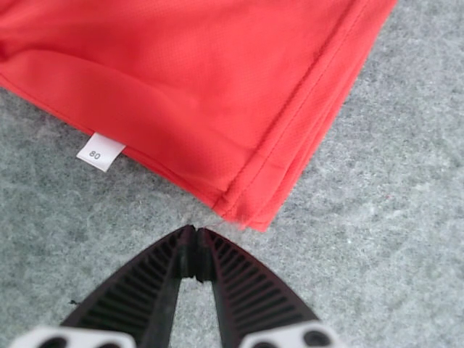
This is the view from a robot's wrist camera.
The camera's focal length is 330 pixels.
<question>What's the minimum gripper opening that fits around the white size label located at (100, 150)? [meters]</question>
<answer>0.016 m</answer>
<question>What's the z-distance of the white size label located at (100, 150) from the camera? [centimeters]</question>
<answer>16.4 cm</answer>
